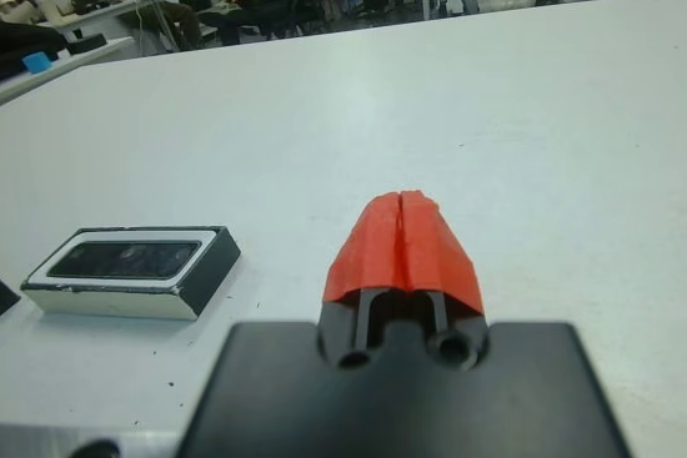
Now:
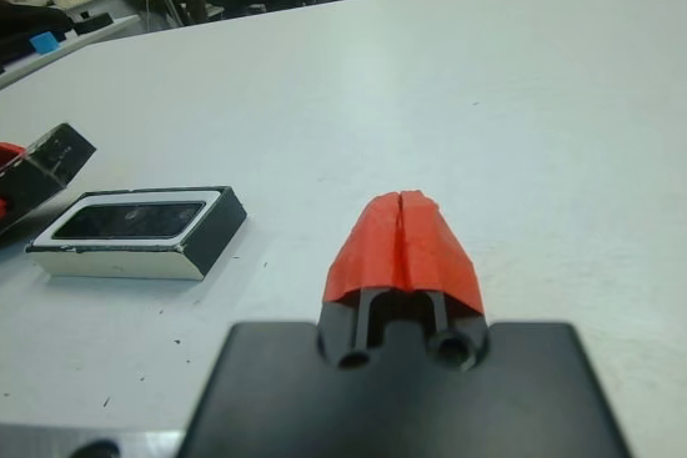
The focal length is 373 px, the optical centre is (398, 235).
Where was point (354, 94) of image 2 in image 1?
[345, 129]
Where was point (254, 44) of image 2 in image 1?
[248, 73]
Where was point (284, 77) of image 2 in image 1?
[277, 109]
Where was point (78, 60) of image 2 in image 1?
[71, 82]
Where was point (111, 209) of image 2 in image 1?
[107, 246]
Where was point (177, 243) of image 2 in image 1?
[174, 286]
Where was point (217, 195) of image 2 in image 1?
[213, 235]
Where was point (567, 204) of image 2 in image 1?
[546, 249]
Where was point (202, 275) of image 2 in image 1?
[196, 315]
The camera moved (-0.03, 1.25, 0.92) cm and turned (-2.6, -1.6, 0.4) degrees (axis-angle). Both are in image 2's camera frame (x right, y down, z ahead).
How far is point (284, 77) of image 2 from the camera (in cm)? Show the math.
Match in image 1: (277, 109)
Lens distortion: small
With the camera's turn undone = (277, 109) rotated by (2.6, 1.6, -0.4) degrees = (286, 92)
Parallax in y = 92 - 77 = 15 px
Pixels from centre = 92 - 235 = -143 px
Depth = (focal length × move down - pixels from centre × move ahead) / parallax = (373 × 1.25 - (-143) × 0.92) / 15 = (466.25 - (-131.56)) / 15 = 597.81 / 15 = 39.9 cm
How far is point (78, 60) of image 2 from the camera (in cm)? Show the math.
Match in image 1: (71, 82)
Lens distortion: small
With the camera's turn undone = (71, 82) rotated by (2.6, 1.6, -0.4) degrees = (82, 68)
Parallax in y = 68 - 60 = 8 px, too small to triangulate
Depth ≈ 73.1 cm
